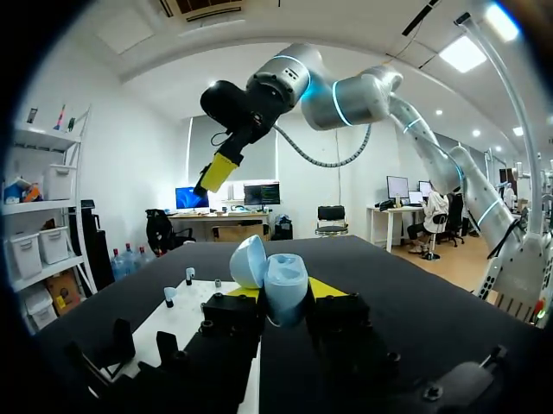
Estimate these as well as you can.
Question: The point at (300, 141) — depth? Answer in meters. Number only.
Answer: 2.794

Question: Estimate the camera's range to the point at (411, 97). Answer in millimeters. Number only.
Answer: 1884

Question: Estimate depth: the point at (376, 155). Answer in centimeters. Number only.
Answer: 269.2

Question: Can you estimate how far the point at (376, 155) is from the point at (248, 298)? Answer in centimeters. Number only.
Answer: 318.6

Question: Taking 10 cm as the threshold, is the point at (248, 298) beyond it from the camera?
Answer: No

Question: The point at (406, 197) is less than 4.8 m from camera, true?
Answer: Yes

